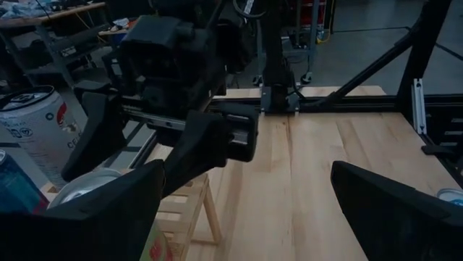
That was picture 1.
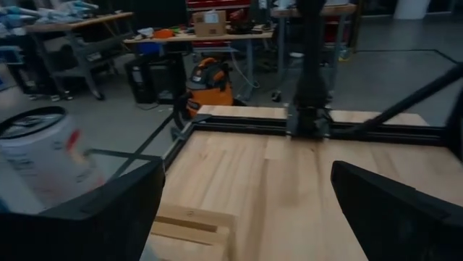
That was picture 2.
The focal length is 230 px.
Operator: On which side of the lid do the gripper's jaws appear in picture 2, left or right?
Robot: Right
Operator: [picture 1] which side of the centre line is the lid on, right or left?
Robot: Left
